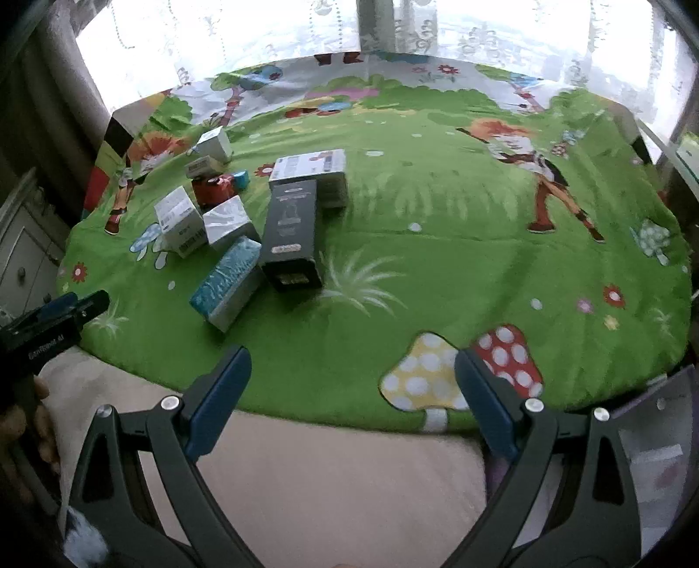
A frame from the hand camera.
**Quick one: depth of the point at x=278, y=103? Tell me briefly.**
Roughly 43.6 centimetres.

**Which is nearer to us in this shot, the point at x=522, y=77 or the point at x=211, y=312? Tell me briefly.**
Should be the point at x=211, y=312.

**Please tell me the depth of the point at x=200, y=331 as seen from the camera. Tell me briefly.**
The point at x=200, y=331 sits about 18.5 centimetres away.

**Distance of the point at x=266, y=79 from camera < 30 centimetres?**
No

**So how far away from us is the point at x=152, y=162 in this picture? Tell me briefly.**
The point at x=152, y=162 sits about 33.9 centimetres away.

